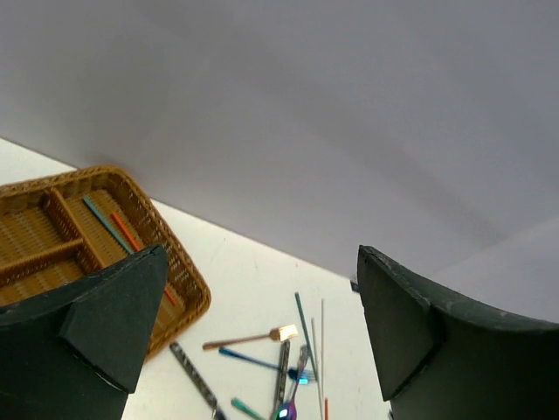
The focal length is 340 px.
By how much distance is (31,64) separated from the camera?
450mm

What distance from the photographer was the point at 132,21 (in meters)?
0.418

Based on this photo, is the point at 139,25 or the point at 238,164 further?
the point at 238,164

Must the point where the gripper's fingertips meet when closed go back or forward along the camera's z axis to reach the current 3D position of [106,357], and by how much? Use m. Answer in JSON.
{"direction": "back", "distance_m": 0.052}

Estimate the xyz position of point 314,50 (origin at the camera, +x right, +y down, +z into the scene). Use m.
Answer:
(0.056, -0.220, 0.463)

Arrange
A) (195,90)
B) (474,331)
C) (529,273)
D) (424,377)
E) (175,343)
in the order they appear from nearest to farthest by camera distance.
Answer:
(474,331) < (424,377) < (195,90) < (175,343) < (529,273)

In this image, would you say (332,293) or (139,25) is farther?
(332,293)

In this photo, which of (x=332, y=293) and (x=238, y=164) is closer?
(x=238, y=164)

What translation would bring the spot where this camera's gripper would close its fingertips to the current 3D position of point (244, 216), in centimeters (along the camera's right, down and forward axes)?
(-5.6, -1.0, 57.9)

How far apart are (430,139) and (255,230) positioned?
15.53 inches

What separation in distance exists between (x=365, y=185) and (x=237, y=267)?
1.015ft

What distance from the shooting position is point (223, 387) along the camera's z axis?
0.557 m

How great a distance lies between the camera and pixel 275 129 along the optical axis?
0.559 meters

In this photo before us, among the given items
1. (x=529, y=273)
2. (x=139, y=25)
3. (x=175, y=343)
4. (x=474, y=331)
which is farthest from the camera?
(x=529, y=273)

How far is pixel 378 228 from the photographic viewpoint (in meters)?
0.795

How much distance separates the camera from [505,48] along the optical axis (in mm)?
484

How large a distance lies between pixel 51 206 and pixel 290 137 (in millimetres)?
381

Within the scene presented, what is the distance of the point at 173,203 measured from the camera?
0.681 meters

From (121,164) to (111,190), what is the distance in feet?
0.156

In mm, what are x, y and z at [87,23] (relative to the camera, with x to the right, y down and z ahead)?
(-228, -233, 417)

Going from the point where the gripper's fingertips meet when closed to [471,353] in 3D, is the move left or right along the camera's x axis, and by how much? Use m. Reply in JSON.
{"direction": "right", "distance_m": 0.041}

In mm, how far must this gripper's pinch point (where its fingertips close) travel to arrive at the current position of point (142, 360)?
61

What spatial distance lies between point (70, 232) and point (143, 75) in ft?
0.804

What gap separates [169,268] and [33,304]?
1.684 ft

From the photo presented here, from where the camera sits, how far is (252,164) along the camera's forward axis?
24.27 inches

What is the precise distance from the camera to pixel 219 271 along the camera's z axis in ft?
2.229

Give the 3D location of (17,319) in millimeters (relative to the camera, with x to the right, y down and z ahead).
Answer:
(-51, 21, 68)
